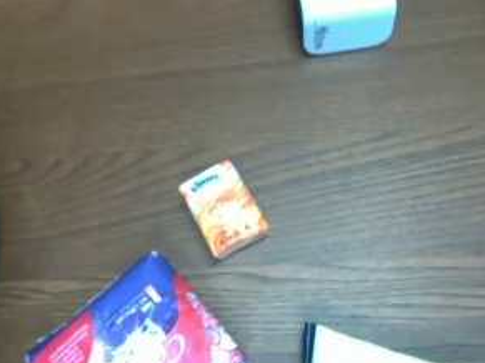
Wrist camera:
> Does the small orange packet measure less than 12 cm from side to side?
yes
> Could you tell me how long the small orange packet is in the real world? In cm, please. Roughly is fine.
8 cm
